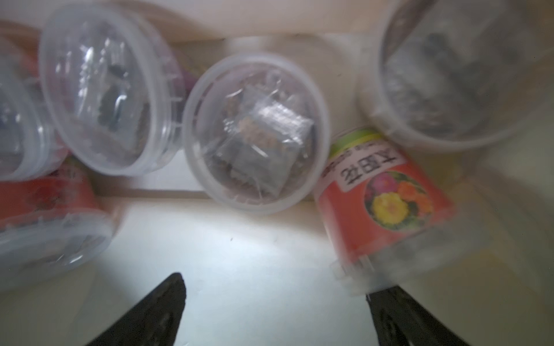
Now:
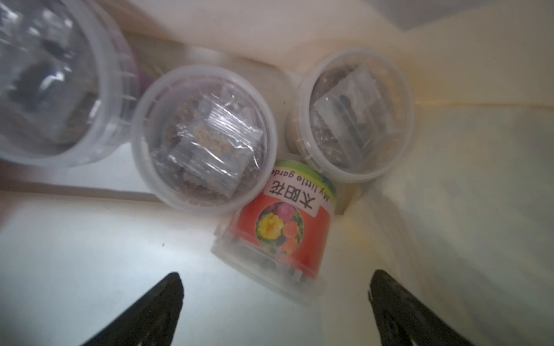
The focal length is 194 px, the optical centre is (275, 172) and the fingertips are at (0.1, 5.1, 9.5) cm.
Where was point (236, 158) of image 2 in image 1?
[282, 153]
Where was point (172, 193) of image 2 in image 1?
[221, 190]
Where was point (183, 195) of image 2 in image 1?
[231, 192]
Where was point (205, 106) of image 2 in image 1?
[249, 98]
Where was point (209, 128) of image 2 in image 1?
[254, 121]
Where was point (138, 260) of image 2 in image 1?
[212, 253]
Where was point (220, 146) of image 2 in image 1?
[266, 140]
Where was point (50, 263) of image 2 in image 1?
[153, 253]
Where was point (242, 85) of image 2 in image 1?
[287, 68]
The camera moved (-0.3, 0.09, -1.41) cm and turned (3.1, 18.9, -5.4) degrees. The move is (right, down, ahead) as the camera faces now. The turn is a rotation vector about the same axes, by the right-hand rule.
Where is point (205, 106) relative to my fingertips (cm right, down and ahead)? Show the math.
Match in image 1: (249, 98)
Lens distortion: small
Without the rotation = (249, 98) rotated by (-3.1, -18.9, 5.4) degrees = (187, 98)
Disparity in x = 187 - 205 = -18 px
Pixels from centre = 187 - 275 = -88 px
Depth = (focal length * move right - pixels from centre * move ahead) / disparity = (194 * (-0.3) - (-88) * (-1.41)) / (-18) = (-58.2 - 124.08) / (-18) = -182.28 / (-18) = 10.1 cm
Right of the camera: about -3.7 cm
Down from the camera: about -3.2 cm
Offset = (right, down, depth) - fingertips = (-3.7, -3.2, 10.1) - (0.1, 5.1, 9.5) = (-3.8, -8.3, 0.6) cm
Between the fingers? no
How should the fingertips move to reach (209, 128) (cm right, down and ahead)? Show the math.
Match in image 1: (254, 121)
Lens distortion: small
Without the rotation = (254, 121) rotated by (-3.1, -18.9, 5.4) degrees = (190, 123)
Disparity in x = 190 - 209 = -19 px
Pixels from centre = 190 - 275 = -85 px
Depth = (focal length * move right - pixels from centre * move ahead) / disparity = (194 * (-0.3) - (-85) * (-1.41)) / (-19) = (-58.2 - 119.85) / (-19) = -178.05 / (-19) = 9.4 cm
Right of the camera = (x - centre x) * depth / focal length = (209 - 275) * 9.4 / 194 = -3.2 cm
Down from the camera = (y - centre y) * depth / focal length = (128 - 172) * 9.4 / 194 = -2.1 cm
Offset = (right, down, depth) - fingertips = (-3.2, -2.1, 9.4) - (0.1, 5.1, 9.5) = (-3.3, -7.2, -0.1) cm
Between the fingers? no
